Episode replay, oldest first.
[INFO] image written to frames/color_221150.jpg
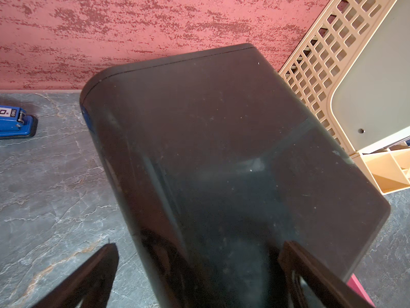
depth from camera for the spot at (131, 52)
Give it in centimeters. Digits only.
30.6
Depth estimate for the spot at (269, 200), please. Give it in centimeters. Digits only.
11.5
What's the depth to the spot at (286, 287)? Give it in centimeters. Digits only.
9.6
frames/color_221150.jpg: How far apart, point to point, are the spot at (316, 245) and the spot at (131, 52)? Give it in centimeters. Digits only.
35.9
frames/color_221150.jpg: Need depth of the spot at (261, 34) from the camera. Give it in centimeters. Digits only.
34.8
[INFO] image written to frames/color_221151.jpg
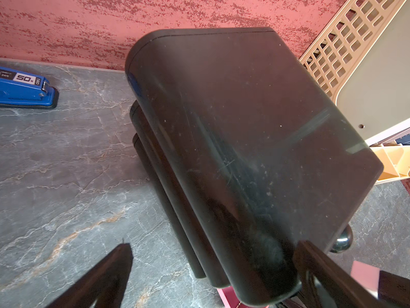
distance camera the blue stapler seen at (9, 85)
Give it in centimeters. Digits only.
23.8
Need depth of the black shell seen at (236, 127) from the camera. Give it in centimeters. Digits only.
12.5
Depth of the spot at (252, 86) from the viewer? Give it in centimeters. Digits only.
15.0
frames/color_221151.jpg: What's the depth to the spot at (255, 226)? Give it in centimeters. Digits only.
10.0
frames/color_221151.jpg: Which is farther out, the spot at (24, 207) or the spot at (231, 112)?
spot at (24, 207)
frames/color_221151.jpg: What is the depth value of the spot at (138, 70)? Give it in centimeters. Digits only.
14.4
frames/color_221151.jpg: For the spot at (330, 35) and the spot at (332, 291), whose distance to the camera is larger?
spot at (330, 35)
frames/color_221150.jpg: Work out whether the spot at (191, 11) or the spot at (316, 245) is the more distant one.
spot at (191, 11)
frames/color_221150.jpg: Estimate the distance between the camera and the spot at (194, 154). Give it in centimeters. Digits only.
11.6
